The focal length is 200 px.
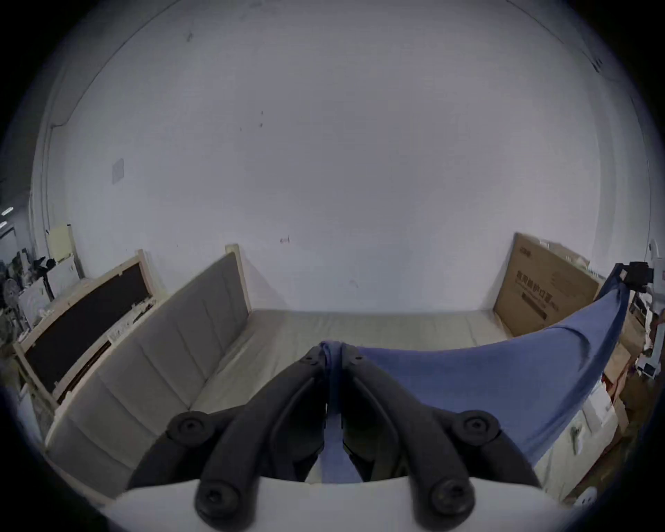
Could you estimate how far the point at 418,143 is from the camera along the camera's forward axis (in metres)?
0.679

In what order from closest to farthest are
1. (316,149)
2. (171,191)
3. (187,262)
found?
(316,149), (171,191), (187,262)

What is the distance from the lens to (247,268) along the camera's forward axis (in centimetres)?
99.1

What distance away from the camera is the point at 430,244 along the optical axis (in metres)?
0.860

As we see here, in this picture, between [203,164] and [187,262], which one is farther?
[187,262]

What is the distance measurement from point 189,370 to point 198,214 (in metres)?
0.779

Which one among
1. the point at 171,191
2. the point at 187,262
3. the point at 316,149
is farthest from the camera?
the point at 187,262

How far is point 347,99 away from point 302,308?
3.441 ft

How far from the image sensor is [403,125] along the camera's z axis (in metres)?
0.652

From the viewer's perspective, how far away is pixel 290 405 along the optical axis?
61 millimetres

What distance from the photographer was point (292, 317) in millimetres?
1004

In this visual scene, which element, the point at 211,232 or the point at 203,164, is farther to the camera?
the point at 211,232

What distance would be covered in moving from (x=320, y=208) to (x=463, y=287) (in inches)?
33.99

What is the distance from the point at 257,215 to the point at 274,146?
327 millimetres

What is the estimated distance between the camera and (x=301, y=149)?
0.736m

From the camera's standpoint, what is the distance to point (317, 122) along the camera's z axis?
67.8 cm

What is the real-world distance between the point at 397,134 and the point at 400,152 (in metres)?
0.080

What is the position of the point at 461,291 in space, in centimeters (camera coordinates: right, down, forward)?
(71.8, 13.9, 94.7)

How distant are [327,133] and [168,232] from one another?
109.1 cm

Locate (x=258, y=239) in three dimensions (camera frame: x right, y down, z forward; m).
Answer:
(-0.367, -0.135, 0.920)

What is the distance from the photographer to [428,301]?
0.985 meters

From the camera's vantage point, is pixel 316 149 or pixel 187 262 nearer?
pixel 316 149

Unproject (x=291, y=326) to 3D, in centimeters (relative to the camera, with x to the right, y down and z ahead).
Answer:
(-20.7, 29.3, 93.5)
